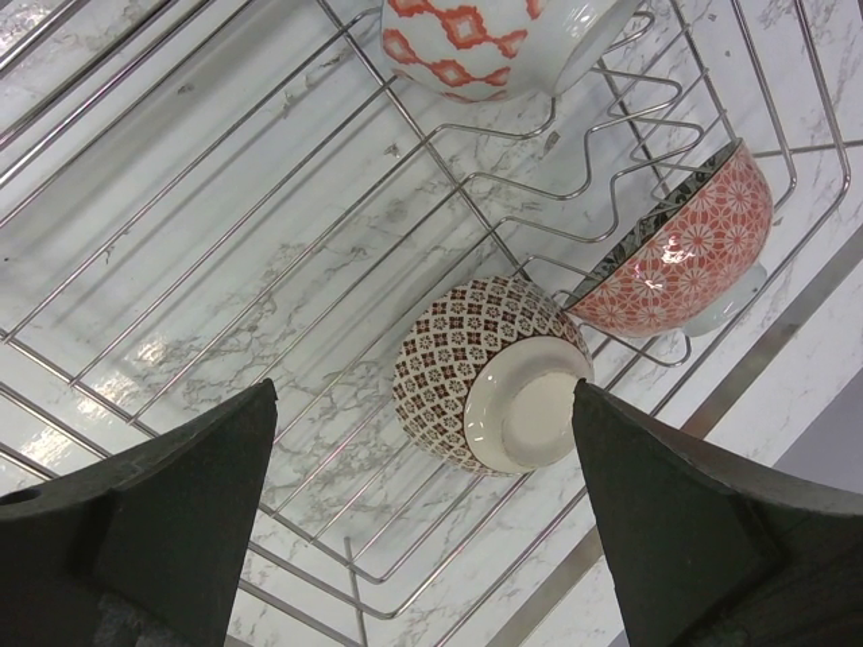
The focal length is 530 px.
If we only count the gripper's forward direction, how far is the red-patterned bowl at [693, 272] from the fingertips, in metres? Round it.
0.08 metres

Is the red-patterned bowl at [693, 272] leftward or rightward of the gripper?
right

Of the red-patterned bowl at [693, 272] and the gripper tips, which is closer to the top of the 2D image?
the red-patterned bowl at [693, 272]

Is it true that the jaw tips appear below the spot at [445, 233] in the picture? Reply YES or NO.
YES

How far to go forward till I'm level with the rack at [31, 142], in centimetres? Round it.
12 centimetres

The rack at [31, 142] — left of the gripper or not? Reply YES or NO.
YES

